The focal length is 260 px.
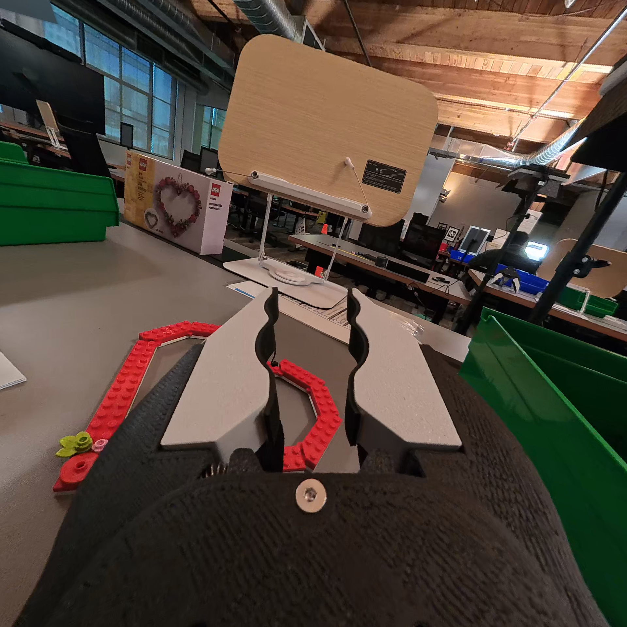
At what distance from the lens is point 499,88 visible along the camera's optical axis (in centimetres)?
414.6

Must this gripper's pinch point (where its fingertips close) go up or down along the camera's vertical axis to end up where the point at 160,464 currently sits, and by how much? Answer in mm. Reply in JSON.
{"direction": "down", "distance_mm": 47}

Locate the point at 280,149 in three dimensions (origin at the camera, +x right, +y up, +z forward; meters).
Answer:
(-0.057, 0.277, 0.445)

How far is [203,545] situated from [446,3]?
5.205m

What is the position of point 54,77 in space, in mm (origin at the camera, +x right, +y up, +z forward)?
(-4106, 3739, 4168)

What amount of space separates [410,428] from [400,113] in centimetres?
53.7

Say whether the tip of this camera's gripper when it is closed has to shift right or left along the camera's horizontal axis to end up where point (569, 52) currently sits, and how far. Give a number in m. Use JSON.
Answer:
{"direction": "right", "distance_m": 2.876}

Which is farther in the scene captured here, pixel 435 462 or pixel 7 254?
pixel 7 254

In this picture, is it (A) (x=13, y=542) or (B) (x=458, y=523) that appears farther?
(A) (x=13, y=542)

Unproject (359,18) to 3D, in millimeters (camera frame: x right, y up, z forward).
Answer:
(631, 4084, 3641)

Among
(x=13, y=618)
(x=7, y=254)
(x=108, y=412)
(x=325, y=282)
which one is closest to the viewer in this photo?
(x=13, y=618)

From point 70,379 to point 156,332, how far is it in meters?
0.070

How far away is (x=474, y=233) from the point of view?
3076 mm

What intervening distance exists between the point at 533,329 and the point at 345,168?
1.194 ft

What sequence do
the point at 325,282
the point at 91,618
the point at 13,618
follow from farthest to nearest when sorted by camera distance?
the point at 325,282, the point at 13,618, the point at 91,618

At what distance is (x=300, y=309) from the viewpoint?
0.413 m

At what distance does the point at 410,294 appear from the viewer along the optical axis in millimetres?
1626

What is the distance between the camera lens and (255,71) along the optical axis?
0.431 metres

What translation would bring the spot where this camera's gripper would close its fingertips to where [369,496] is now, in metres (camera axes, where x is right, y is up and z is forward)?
(0.011, -0.048, -0.103)

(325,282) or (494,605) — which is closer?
(494,605)

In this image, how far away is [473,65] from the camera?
411.9 centimetres

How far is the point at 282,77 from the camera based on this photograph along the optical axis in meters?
0.432

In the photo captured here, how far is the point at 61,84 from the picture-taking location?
13.951 ft

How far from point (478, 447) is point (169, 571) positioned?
2.58 inches

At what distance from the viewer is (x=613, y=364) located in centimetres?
28.1

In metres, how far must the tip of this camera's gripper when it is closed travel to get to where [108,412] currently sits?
0.151

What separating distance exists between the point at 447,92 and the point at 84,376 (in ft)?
20.194
